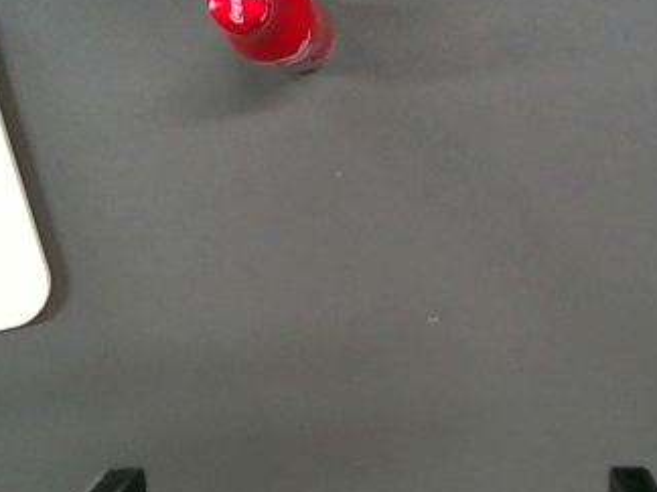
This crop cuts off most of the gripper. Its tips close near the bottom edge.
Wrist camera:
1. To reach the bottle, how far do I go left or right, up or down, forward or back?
left: 0.066 m, up: 0.119 m, forward: 0.258 m
